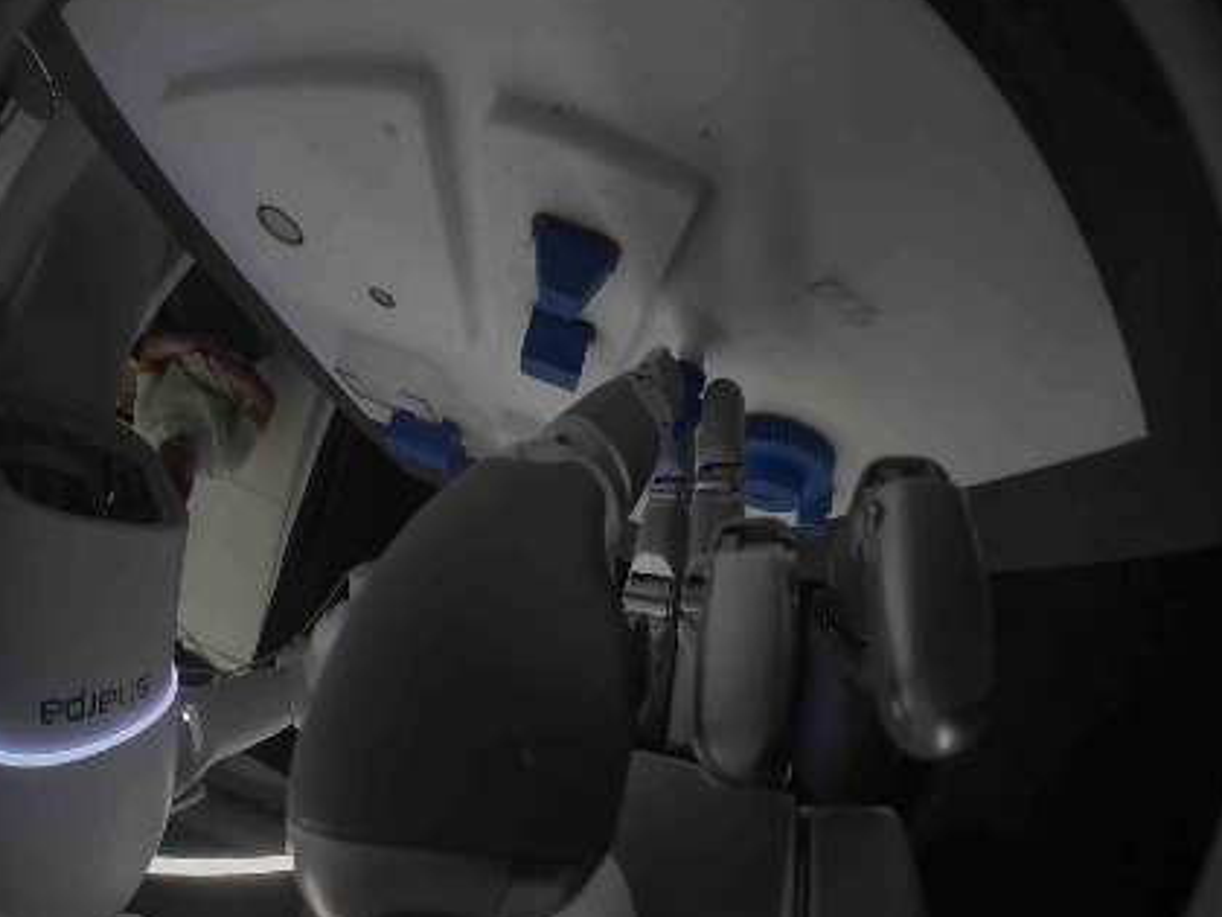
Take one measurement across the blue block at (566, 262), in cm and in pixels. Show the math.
Real size ≈ 2.0 cm
Edges: (549, 310), (579, 229)
Size in the image = √((579 − 549)² + (310 − 229)²) = 86 px
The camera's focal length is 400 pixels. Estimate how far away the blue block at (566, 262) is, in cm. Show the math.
Distance from the camera = focal length × real size / size in the image = 400 × 2.0 / 86 = 9.3 cm
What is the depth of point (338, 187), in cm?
9.5
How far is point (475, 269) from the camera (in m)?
0.134
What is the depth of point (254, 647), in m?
1.255
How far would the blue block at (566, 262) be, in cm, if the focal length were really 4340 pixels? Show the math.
Distance from the camera = focal length × real size / size in the image = 4340 × 2.0 / 86 = 100.9 cm
